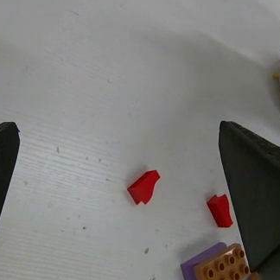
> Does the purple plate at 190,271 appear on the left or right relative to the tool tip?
Relative to the end effector, the purple plate at 190,271 falls on the right.
